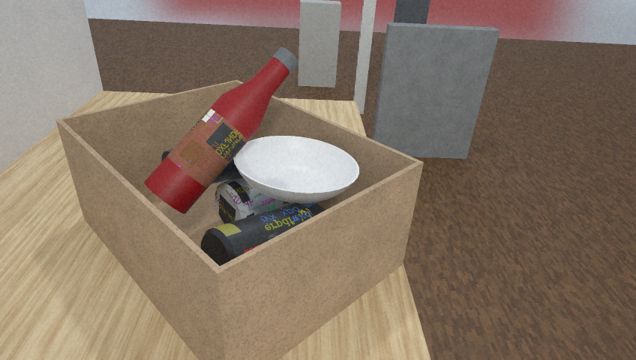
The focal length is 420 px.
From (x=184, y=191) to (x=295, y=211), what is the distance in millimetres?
128

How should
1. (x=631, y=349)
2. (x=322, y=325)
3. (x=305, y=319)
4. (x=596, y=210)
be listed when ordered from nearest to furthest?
(x=305, y=319), (x=322, y=325), (x=631, y=349), (x=596, y=210)

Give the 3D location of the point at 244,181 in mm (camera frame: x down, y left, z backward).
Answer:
(3, 110, -630)

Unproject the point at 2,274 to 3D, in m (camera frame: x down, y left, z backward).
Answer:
(0.125, 0.418, -0.560)

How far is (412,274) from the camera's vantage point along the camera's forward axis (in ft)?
4.86

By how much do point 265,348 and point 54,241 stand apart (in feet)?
1.26

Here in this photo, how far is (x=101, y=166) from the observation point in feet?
1.61

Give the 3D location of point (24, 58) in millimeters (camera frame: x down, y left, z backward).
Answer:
(-240, 578, -832)

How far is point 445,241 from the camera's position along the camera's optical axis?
1655 mm

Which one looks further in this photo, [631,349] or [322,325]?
[631,349]

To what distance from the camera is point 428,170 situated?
2.14m

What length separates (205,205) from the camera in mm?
714

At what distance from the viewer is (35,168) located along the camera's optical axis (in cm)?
79.3

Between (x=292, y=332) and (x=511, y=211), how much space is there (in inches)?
64.71

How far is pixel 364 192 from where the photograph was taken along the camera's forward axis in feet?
1.51

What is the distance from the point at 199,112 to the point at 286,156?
0.23 metres

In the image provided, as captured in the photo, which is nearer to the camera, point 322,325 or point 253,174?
point 322,325

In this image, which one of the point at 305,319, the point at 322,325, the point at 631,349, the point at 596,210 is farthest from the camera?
the point at 596,210

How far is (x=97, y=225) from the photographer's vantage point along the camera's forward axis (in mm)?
611

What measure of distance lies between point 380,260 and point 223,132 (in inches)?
10.24

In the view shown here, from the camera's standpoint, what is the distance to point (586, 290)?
57.48 inches

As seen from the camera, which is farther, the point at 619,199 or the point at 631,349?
the point at 619,199

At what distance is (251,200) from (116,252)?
0.20 meters
